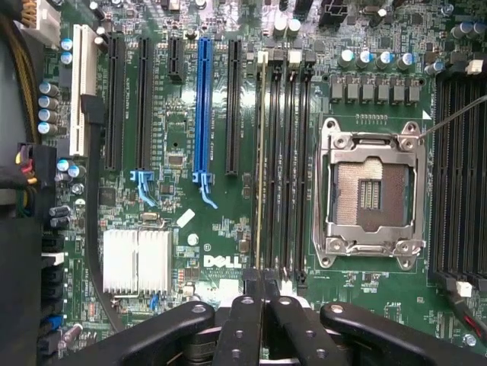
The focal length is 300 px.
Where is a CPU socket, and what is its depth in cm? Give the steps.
Pixel: (371, 195)
Endpoints: (368, 256), (370, 133)
Apparent size = √((370 − 368)² + (256 − 133)²) = 123 px
True size ≈ 8.4 cm
Depth = focal length × true size / apparent size = 300 × 8.4 / 123 = 20.5 cm
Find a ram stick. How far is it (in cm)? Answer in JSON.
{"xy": [262, 152], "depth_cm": 20.6}
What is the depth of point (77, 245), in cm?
21.1
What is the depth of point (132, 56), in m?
0.209
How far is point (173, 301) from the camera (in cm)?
21.0
